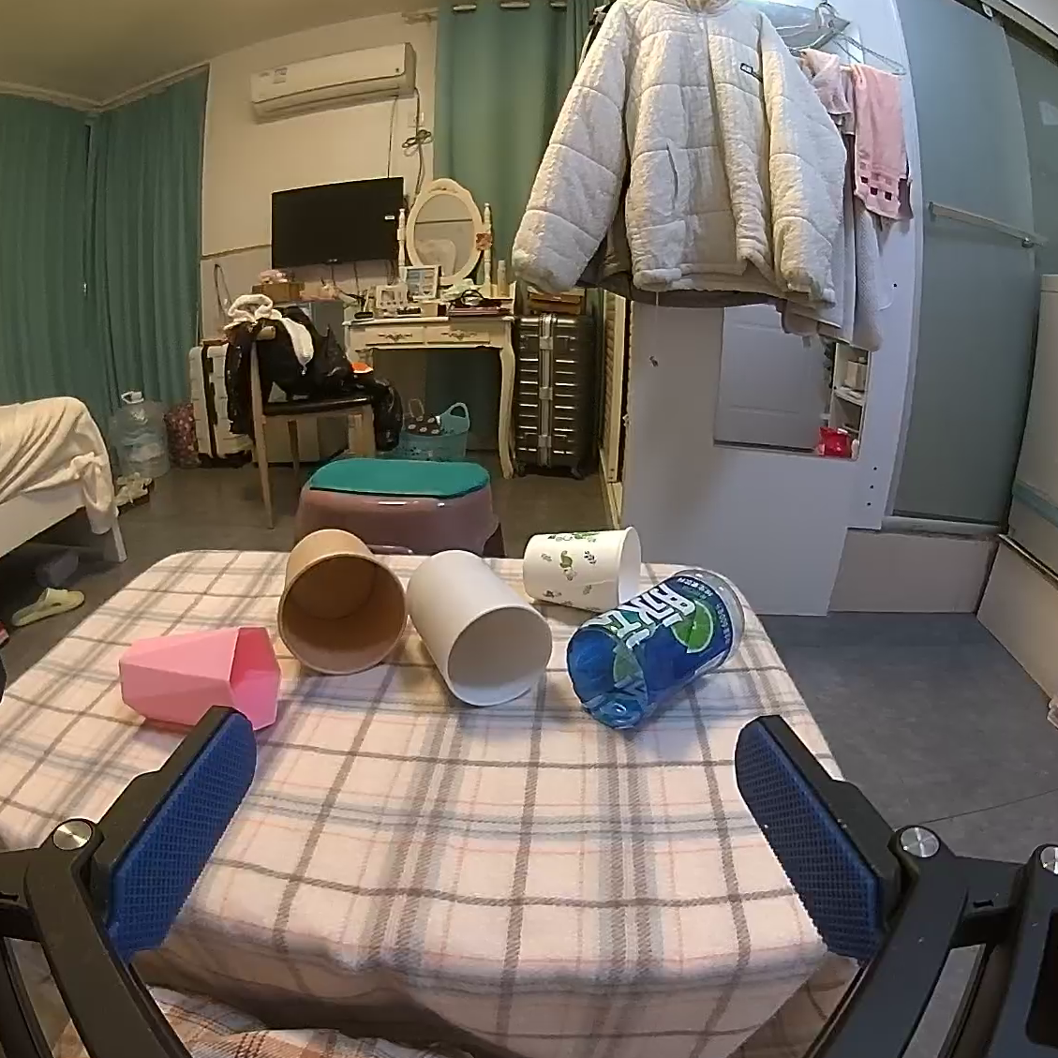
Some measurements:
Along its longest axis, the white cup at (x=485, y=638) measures 110 millimeters.
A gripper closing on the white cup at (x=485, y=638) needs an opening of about 65 millimeters.
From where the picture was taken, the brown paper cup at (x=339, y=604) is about 449 millimeters away.
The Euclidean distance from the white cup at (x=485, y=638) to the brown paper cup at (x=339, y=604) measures 150 millimeters.
